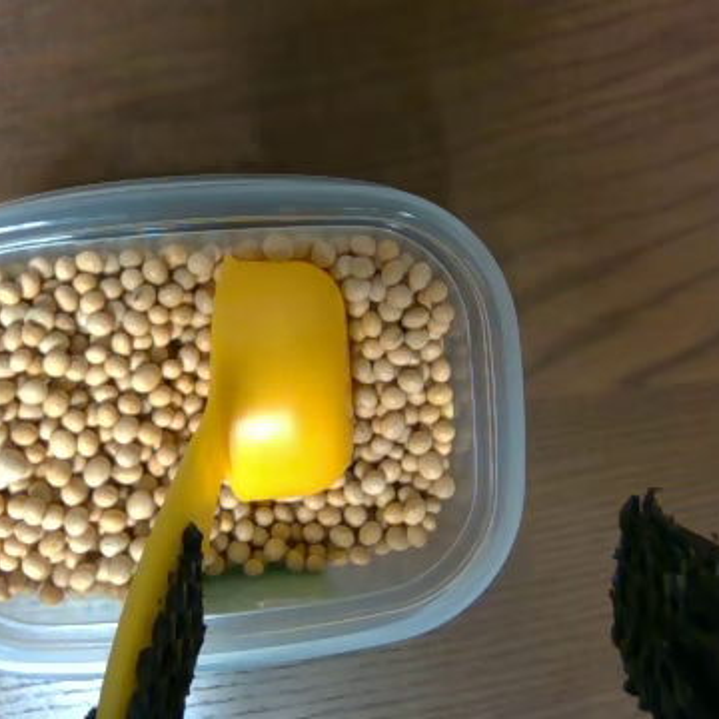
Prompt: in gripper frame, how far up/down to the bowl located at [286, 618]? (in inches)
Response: 2.3 inches down

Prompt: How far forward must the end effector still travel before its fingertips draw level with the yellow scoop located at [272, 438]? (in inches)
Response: 2.3 inches

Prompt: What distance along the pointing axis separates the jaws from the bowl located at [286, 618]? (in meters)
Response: 0.052 meters

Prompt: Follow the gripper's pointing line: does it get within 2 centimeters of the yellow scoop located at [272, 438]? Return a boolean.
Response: True

